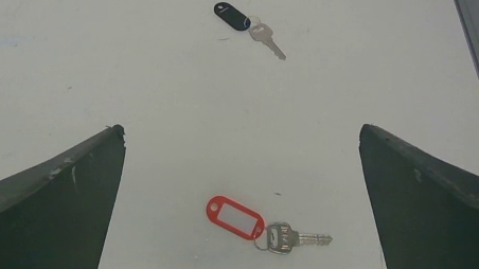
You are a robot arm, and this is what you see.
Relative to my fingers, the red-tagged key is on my left.
